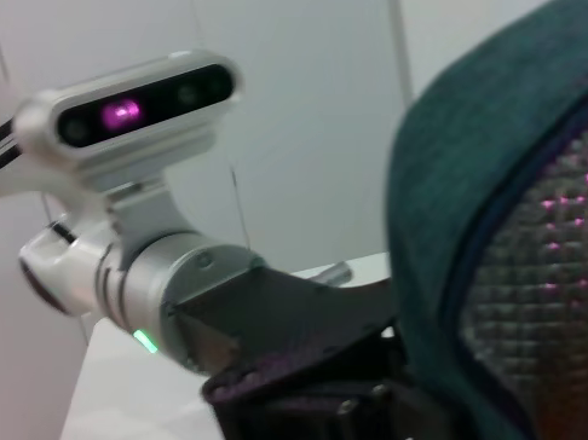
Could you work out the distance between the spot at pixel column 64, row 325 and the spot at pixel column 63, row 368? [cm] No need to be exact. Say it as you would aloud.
Ten centimetres
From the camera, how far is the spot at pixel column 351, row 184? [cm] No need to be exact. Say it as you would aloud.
One hundred thirty-nine centimetres
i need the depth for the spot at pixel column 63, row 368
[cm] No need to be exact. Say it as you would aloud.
One hundred sixty centimetres
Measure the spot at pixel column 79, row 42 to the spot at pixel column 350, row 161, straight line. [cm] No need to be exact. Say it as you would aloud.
Fifty-two centimetres
